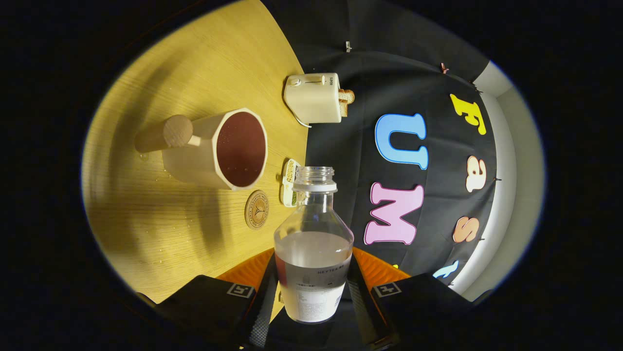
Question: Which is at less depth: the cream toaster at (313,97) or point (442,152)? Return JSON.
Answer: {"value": "cream toaster at (313,97)"}

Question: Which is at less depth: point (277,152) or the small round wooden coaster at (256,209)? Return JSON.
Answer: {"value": "small round wooden coaster at (256,209)"}

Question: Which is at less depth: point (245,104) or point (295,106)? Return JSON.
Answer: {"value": "point (245,104)"}

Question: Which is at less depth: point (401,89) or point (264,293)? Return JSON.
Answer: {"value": "point (264,293)"}

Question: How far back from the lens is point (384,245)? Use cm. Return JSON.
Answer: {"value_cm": 71.9}

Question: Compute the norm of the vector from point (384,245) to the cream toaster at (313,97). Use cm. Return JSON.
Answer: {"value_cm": 81.7}

